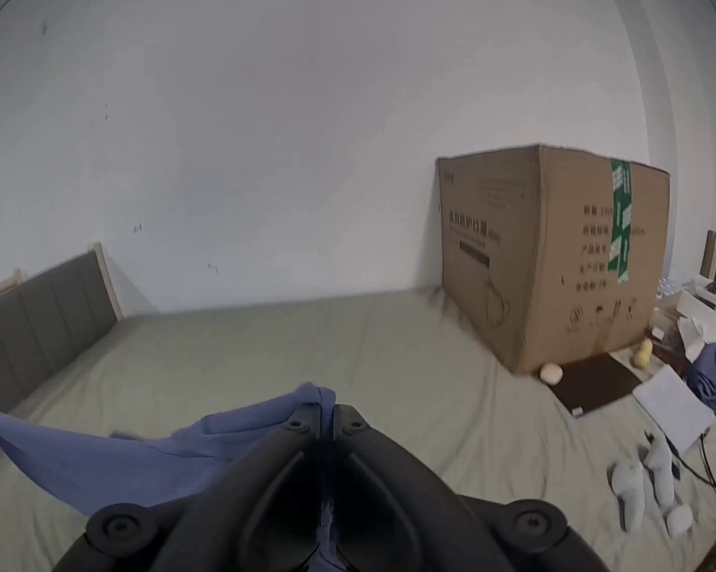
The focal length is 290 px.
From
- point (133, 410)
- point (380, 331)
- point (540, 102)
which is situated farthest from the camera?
point (540, 102)

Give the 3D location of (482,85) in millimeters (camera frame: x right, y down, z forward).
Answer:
(514, -782, 904)

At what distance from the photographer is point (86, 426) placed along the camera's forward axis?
43.9 cm

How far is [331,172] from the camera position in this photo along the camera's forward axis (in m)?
1.005

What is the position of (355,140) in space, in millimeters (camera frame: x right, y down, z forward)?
(3, -529, 968)

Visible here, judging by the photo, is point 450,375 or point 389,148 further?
point 389,148

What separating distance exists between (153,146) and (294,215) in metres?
0.679

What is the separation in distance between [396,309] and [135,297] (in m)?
1.195

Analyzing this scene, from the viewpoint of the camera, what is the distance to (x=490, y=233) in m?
0.704

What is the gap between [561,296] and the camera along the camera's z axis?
538 mm

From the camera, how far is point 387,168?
101.3 cm

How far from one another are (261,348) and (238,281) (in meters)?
0.426

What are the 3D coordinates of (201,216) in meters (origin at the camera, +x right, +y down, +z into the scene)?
(-0.617, -0.282, 1.015)

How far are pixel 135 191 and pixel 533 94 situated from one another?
1.745m

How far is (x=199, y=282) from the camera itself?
1.108 meters

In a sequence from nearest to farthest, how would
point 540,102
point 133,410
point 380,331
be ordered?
point 133,410
point 380,331
point 540,102

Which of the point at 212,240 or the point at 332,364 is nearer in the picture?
the point at 332,364

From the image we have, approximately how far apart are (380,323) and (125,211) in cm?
117.3

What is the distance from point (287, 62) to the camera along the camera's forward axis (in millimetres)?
838

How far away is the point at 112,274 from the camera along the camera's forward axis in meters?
1.055

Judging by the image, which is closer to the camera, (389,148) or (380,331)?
(380,331)

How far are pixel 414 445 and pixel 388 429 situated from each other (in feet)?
0.201

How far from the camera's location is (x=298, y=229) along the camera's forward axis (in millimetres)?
1067
